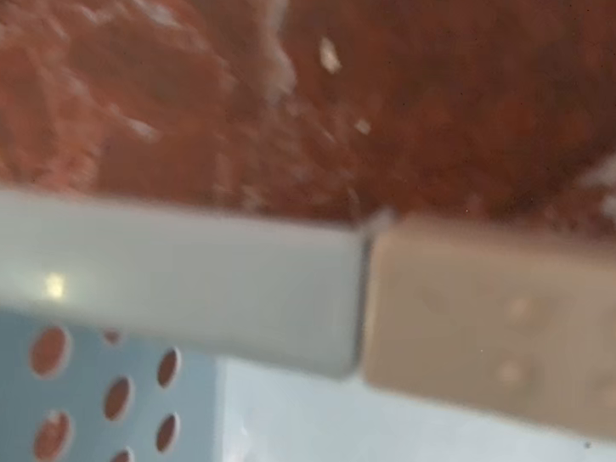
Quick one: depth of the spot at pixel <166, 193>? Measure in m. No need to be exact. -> 0.15 m from the camera.
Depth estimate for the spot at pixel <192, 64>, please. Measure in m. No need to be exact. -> It's about 0.14 m away.
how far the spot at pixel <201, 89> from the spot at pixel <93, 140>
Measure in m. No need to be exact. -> roughly 0.03 m
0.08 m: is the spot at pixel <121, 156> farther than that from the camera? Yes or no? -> Yes
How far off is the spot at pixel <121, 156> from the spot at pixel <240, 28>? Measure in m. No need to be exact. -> Straight line: 0.04 m.
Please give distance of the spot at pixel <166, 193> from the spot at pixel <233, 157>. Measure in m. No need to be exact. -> Best guess: 0.02 m.
